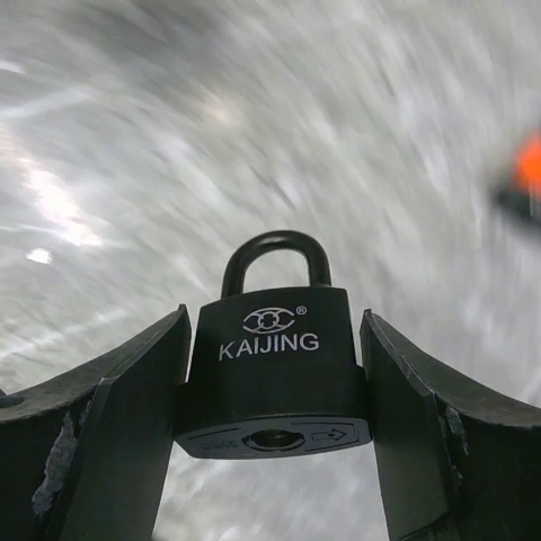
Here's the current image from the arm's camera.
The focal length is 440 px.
With the gripper opened to 1.9cm, will the black padlock near (x=275, y=388) fit between the fingers? Yes or no?
no
In the real world, how long is the black padlock near (x=275, y=388)? Tell me briefly.
It's about 8.0cm long.
Give the depth of the black padlock near (x=275, y=388) relative to the camera. Tell me briefly.
Roughly 11.7cm.
